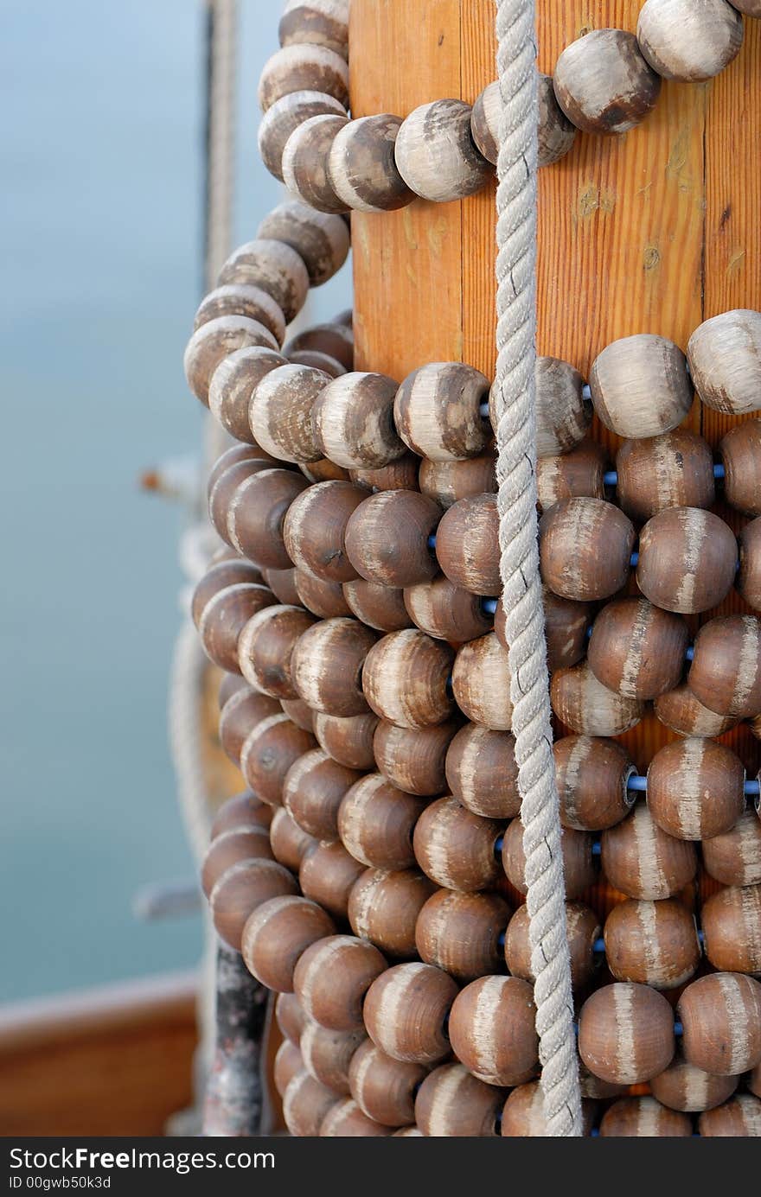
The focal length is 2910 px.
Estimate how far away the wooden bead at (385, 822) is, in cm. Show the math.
Edges: (381, 775), (382, 871)
Physical size ≈ 4.8 cm
Apparent size = √((382 − 381)² + (871 − 775)²) = 96 px
Distance from the camera = focal length × physical size ÷ apparent size = 2910 × 4.8 ÷ 96 = 145.5 cm
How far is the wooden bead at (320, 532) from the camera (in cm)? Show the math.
Edges: (330, 480), (330, 582)
Physical size ≈ 5.0 cm
Apparent size = 582 − 480 = 102 px
Distance from the camera = focal length × physical size ÷ apparent size = 2910 × 5.0 ÷ 102 = 142.6 cm
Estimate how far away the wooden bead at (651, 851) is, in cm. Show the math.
Edges: (610, 829), (683, 892)
Physical size ≈ 4.6 cm
Apparent size = √((683 − 610)² + (892 − 829)²) = 96 px
Distance from the camera = focal length × physical size ÷ apparent size = 2910 × 4.6 ÷ 96 = 139.4 cm
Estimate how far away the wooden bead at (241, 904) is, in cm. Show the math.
Edges: (219, 937), (287, 870)
Physical size ≈ 5.0 cm
Apparent size = √((287 − 219)² + (937 − 870)²) = 95 px
Distance from the camera = focal length × physical size ÷ apparent size = 2910 × 5.0 ÷ 95 = 153.2 cm
